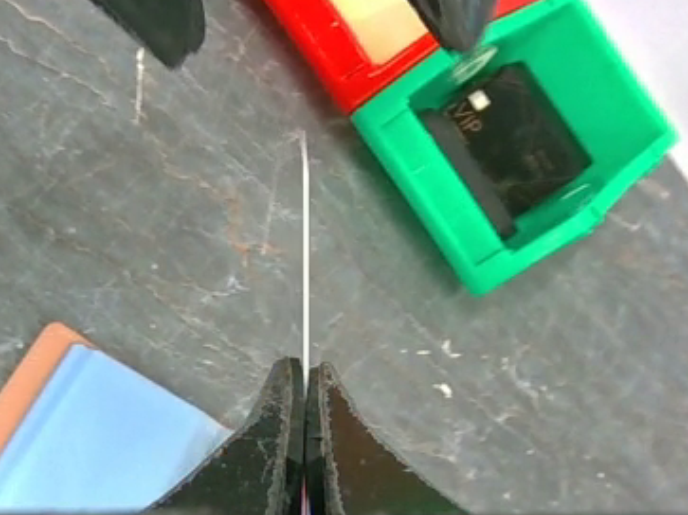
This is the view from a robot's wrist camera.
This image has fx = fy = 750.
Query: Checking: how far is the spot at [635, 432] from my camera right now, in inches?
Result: Approx. 18.3 inches.
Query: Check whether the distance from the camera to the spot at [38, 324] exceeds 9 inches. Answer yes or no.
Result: Yes.
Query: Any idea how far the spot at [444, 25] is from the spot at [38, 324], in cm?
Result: Approx. 23.6 centimetres.
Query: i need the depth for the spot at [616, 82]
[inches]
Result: Approx. 18.8 inches.
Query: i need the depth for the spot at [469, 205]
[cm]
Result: Approx. 39.8 centimetres.
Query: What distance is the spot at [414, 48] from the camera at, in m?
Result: Approx. 0.399 metres.
